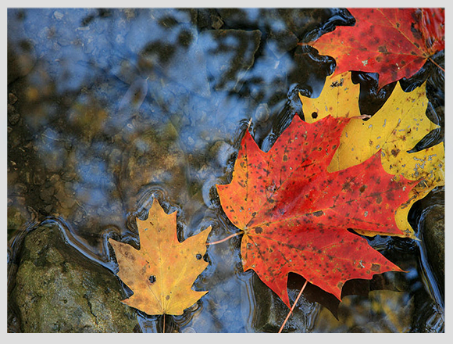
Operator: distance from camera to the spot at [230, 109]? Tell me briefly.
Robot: The depth is 28.8 centimeters.
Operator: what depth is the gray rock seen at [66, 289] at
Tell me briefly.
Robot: It's 27.3 centimeters away.
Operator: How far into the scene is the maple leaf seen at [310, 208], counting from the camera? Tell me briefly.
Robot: 26.0 centimeters or so.
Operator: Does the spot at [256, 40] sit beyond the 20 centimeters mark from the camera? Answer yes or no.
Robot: yes
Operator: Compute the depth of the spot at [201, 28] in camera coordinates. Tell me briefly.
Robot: About 28.6 centimeters from the camera.
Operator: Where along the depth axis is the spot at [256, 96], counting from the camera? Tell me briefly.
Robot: The depth is 28.9 centimeters.
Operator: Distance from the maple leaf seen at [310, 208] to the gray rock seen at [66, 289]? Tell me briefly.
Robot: Around 15.8 centimeters, point to point.
